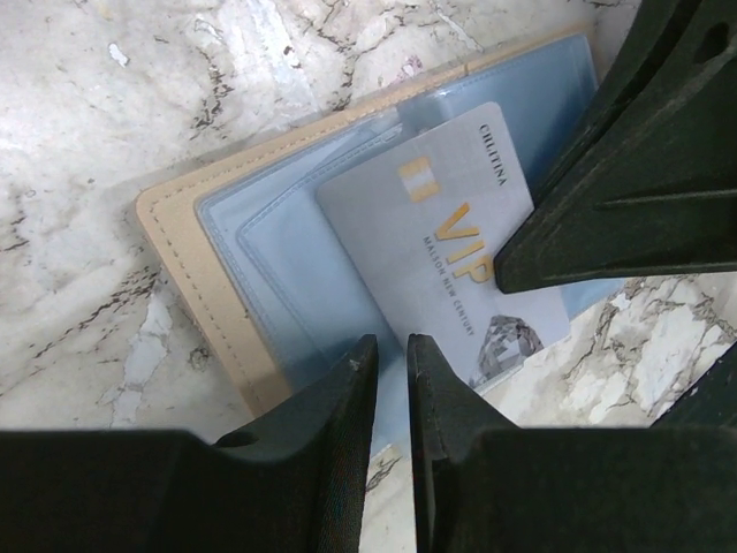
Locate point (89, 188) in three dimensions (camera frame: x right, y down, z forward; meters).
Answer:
(-0.063, -0.020, 0.120)

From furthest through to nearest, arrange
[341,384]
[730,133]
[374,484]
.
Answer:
[374,484] > [730,133] > [341,384]

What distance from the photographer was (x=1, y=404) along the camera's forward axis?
0.392 ft

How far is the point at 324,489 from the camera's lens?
0.206ft

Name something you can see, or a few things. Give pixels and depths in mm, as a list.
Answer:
- card holder (172,230): 123 mm
- grey VIP credit card (442,242): 146 mm

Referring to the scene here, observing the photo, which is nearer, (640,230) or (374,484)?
(640,230)

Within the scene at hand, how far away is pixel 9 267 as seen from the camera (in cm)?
11.6

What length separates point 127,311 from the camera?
0.418ft

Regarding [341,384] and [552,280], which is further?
[552,280]

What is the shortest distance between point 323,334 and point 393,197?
43 mm

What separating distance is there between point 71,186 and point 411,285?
0.09 m

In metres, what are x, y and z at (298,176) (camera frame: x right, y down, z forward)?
(-0.018, -0.026, 0.134)

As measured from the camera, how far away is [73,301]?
0.401 feet

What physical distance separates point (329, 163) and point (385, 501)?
114 mm

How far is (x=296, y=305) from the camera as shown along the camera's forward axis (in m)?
0.14

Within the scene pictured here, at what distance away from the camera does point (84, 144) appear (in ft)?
0.39

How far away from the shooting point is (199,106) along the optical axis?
0.13 m
